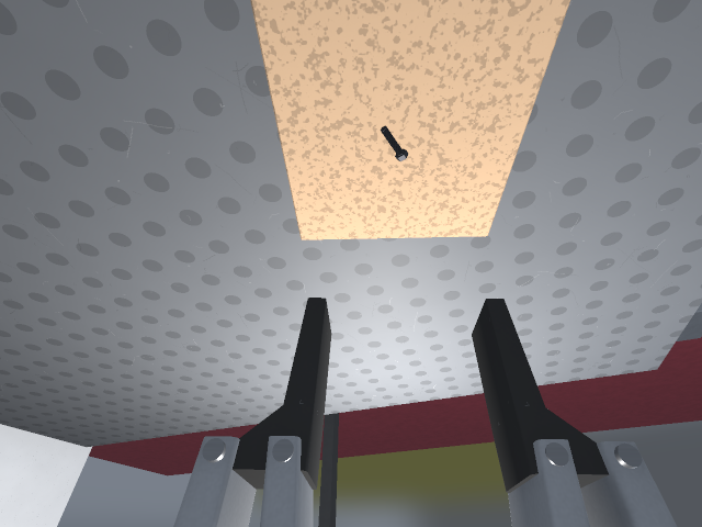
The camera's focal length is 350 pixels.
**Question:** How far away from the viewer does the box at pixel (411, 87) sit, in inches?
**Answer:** 6.7 inches.

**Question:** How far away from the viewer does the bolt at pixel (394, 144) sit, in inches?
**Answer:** 7.4 inches.

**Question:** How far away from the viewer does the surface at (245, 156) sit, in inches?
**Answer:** 9.0 inches.

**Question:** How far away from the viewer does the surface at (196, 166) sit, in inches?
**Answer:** 9.2 inches.

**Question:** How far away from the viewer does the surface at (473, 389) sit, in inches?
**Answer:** 20.4 inches.

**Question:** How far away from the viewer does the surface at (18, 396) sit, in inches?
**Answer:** 21.2 inches.

